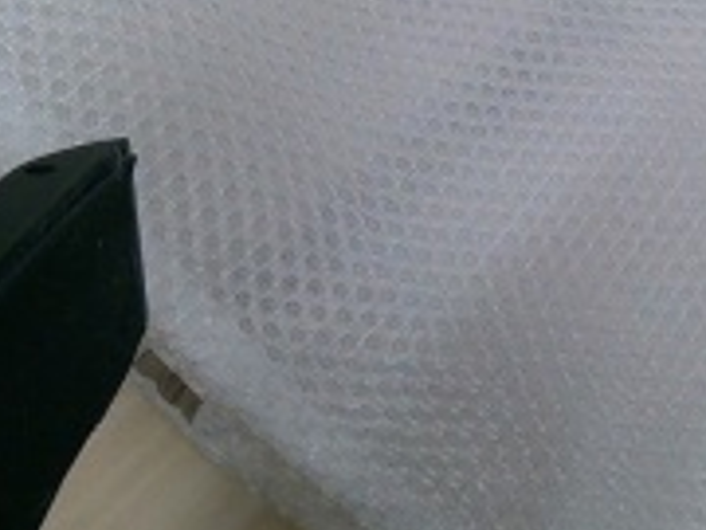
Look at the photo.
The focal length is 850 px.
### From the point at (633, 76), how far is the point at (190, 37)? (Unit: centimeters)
roughly 8.8cm

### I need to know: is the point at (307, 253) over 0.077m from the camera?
Yes

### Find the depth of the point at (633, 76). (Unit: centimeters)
Depth: 16.8cm.

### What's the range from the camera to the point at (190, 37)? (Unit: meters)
Around 0.155m.

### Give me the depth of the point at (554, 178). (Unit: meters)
The point at (554, 178) sits about 0.161m away.

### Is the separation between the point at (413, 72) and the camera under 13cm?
No

